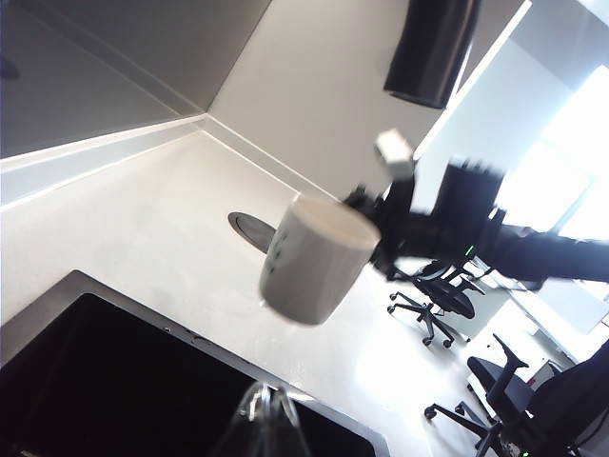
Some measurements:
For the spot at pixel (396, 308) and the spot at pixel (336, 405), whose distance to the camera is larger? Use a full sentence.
Comparing the spot at pixel (336, 405) and the spot at pixel (396, 308), the more distant object is the spot at pixel (396, 308).

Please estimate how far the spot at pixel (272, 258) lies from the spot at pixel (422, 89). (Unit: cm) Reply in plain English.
Straight-line distance, the spot at pixel (272, 258) to the spot at pixel (422, 89): 26.3 centimeters.

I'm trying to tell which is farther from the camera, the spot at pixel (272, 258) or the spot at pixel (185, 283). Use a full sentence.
Looking at the spot at pixel (272, 258) and the spot at pixel (185, 283), the one further back is the spot at pixel (185, 283).

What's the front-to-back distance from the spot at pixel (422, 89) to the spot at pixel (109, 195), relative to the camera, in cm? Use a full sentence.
Taking the spot at pixel (422, 89) as the reference, the spot at pixel (109, 195) is farther away by 50.3 centimeters.

